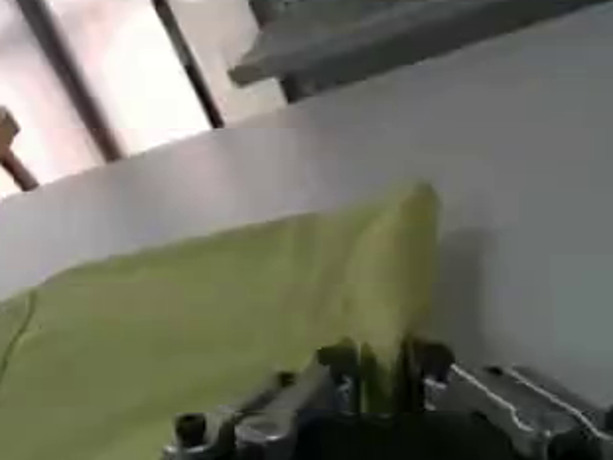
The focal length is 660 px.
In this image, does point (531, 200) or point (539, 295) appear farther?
point (531, 200)

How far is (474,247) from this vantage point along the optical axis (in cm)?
29.6

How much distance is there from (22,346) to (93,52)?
66.55 inches

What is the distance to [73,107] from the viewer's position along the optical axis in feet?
6.460

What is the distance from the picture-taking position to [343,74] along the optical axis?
4.878 ft

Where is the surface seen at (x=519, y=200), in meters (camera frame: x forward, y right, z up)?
(0.315, 0.106, 0.015)

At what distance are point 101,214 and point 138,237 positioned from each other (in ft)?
0.310

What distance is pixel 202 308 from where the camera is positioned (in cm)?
31.4

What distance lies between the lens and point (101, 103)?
6.450ft

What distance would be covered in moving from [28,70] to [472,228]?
194.2 centimetres

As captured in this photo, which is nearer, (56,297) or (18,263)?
(56,297)

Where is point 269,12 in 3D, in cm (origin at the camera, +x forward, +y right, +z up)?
(147.6, -8.1, 48.8)

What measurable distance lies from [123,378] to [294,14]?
1.165 m

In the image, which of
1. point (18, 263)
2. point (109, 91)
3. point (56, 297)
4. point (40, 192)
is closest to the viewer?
point (56, 297)

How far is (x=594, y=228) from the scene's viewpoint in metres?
0.272

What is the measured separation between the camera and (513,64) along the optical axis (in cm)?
47.9

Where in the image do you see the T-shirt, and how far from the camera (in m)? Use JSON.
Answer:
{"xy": [166, 380], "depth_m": 0.280}

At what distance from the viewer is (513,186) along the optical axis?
0.328m
